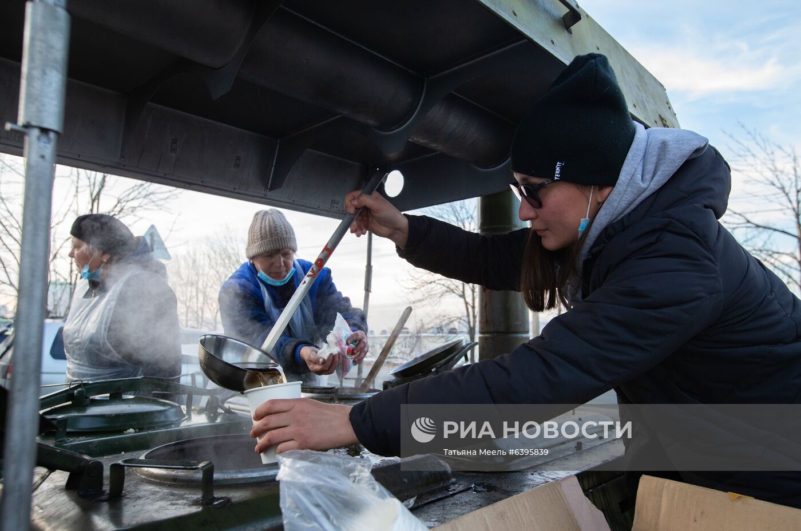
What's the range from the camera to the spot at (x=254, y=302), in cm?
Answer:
242.4cm or so.
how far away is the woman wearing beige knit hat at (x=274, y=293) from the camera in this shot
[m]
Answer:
It's roughly 2.484m from the lens.
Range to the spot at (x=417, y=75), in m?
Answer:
It's roughly 1.727m from the lens.
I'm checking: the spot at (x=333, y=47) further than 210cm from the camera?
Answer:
no
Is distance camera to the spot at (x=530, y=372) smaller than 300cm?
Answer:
yes
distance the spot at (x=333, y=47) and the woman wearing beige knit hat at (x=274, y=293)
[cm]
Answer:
Looks like 118.2cm.
